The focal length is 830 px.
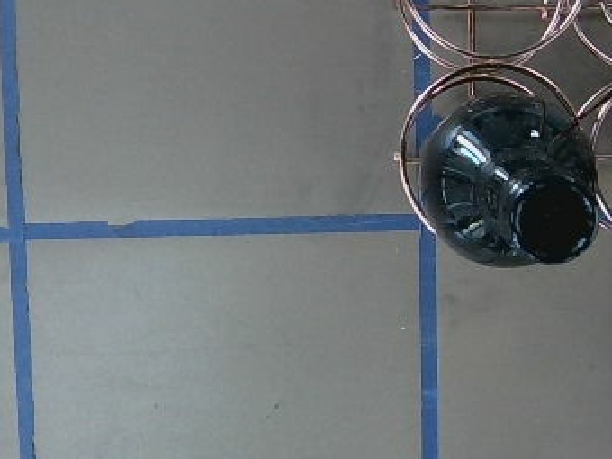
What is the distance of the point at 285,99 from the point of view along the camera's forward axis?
0.491 metres

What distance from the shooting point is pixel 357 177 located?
490 millimetres

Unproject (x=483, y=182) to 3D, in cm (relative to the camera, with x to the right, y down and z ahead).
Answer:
(6.5, -1.7, 29.9)

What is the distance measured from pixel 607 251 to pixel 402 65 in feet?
0.535

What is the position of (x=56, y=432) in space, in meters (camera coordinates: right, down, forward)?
(-0.149, 0.123, 0.528)

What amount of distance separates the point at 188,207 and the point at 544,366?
23.2cm

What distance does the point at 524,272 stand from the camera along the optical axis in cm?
48.3

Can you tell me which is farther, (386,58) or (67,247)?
(67,247)

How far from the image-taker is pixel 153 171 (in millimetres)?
505

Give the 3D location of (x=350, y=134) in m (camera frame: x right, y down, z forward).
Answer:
(0.026, -0.056, 0.488)

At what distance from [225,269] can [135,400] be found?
97 mm

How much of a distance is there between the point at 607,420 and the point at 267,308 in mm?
214

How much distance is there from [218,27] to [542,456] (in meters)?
0.319

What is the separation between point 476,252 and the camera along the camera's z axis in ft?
1.070

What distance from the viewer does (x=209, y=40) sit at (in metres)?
0.494

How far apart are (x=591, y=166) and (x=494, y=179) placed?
0.055 metres

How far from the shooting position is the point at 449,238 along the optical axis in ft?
1.095

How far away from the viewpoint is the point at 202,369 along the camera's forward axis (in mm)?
513

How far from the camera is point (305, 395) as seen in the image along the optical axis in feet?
1.661
